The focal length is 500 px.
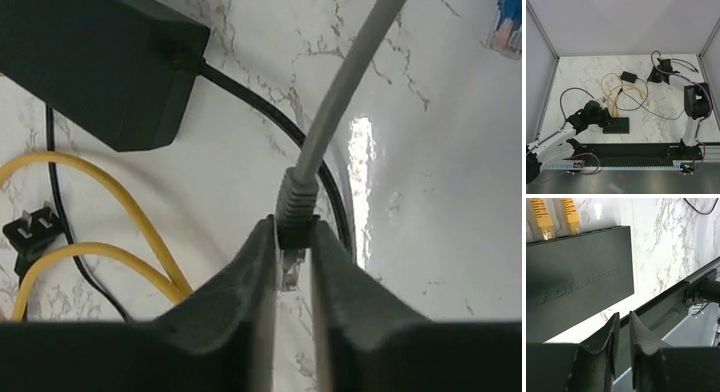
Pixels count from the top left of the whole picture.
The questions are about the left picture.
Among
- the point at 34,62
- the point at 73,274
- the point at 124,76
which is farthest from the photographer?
the point at 73,274

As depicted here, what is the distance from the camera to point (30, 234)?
0.286m

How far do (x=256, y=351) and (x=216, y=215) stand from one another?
0.159m

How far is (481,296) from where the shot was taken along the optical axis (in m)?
0.180

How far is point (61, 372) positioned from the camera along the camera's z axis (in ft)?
0.111

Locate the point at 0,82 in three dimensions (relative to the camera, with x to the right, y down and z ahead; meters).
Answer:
(-0.152, -0.067, 0.300)

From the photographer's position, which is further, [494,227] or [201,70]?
[201,70]

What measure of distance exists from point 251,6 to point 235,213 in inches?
3.55

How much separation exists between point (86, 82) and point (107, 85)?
0.012m

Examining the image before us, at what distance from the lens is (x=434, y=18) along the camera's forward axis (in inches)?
6.53

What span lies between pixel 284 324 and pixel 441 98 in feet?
0.400

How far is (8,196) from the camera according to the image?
0.319m

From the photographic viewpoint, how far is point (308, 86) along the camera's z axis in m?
0.197

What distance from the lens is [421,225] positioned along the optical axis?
18.6cm

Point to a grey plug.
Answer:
(296, 203)

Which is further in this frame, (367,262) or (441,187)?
(367,262)

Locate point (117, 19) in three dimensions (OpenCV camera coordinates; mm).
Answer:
(-56, -69, 194)

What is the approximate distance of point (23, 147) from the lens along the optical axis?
0.989ft
